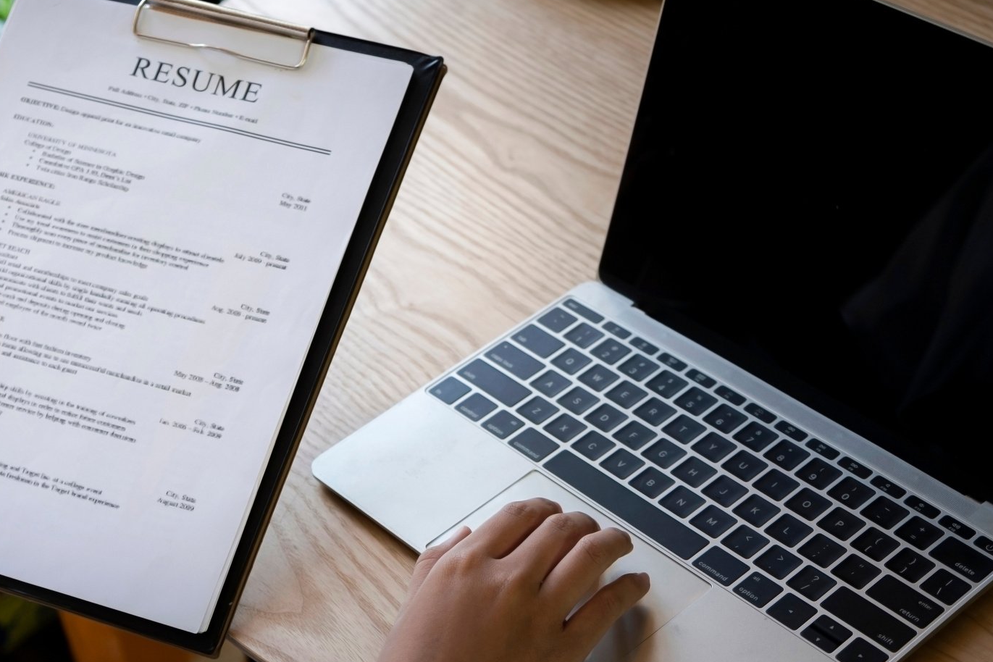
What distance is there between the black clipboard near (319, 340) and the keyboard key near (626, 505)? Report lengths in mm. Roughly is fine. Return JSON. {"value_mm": 164}
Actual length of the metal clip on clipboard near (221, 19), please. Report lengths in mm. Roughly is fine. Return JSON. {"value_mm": 91}
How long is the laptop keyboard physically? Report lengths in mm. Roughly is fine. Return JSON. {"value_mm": 252}
